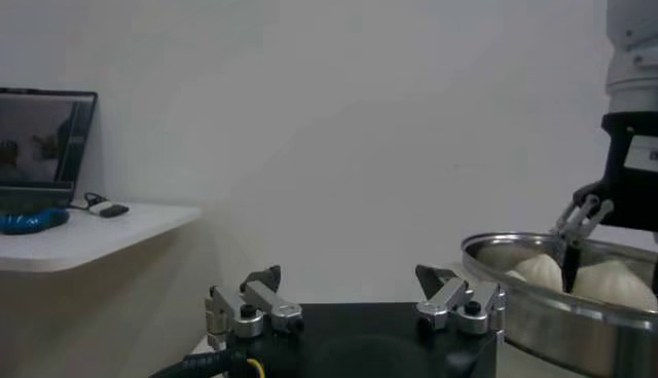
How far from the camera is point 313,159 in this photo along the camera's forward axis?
724mm

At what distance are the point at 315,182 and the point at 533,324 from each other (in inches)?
19.07

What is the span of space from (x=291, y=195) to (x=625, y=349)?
57.6 centimetres

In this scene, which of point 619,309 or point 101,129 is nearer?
point 619,309

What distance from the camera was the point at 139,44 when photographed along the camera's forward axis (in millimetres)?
732

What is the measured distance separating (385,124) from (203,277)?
1.762ft

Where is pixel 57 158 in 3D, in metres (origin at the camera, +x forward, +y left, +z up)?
(0.726, 0.589, 0.077)

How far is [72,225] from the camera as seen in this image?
53.9 cm

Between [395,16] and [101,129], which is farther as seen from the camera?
[101,129]

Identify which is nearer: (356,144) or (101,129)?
(356,144)

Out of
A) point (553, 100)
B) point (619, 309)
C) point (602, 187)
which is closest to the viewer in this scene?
point (619, 309)

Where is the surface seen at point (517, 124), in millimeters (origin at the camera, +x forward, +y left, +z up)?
(674, -377, 139)

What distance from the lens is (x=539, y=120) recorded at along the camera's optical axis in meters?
0.669

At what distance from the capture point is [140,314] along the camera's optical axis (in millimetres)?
814

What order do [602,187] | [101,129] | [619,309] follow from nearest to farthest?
1. [619,309]
2. [602,187]
3. [101,129]

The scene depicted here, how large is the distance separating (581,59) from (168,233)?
36.89 inches

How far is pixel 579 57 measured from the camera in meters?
0.647

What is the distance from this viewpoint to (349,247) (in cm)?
74.3

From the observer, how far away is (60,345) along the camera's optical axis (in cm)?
83.8

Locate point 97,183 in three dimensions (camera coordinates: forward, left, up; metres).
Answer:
(0.779, 0.537, 0.026)

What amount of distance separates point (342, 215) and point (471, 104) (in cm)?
34.6

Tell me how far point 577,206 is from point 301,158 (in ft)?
1.633

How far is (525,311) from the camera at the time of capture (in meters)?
0.341
